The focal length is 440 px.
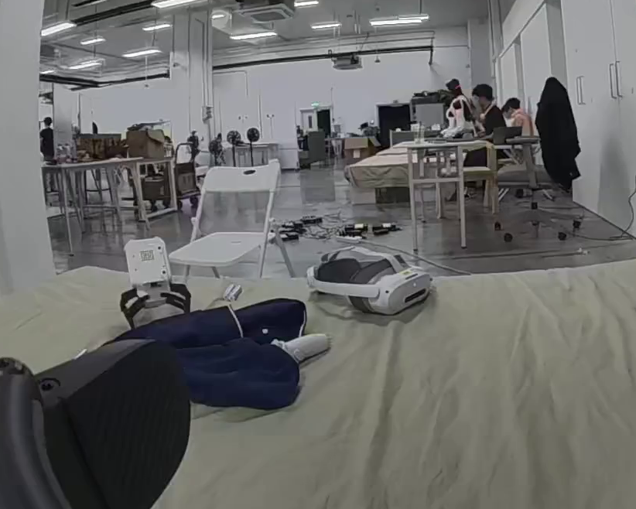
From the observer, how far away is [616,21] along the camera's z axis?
2.29 meters

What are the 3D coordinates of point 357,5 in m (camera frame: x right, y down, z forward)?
(0.422, -3.453, 5.466)

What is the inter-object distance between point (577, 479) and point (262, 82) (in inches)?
254.03

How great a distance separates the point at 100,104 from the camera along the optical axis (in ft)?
21.94

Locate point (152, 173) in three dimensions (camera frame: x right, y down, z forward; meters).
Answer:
(-2.264, -0.968, 5.751)

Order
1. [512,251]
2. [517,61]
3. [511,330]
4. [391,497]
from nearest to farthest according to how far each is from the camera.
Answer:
[391,497] < [511,330] < [512,251] < [517,61]

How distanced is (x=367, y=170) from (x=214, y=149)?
2.60 meters

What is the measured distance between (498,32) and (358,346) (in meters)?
5.86

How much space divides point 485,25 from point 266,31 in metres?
3.21

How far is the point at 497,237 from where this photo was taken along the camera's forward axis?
10.289ft

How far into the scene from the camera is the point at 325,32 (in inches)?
223.79

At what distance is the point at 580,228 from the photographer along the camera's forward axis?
300.9 cm

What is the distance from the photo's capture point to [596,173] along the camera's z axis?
3.24 meters

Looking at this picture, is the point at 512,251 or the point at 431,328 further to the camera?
the point at 512,251

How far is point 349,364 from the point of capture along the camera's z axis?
744mm

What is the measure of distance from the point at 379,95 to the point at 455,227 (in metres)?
2.85

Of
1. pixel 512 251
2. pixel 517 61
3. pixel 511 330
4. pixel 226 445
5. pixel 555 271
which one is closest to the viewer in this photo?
pixel 226 445

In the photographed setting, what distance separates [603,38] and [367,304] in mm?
3168

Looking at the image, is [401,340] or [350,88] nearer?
[401,340]

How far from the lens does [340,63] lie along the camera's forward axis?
5671 millimetres

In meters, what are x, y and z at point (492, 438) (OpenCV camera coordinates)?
(0.197, 0.239, 0.497)

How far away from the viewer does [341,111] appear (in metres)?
5.93

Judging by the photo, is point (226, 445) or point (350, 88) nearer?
point (226, 445)
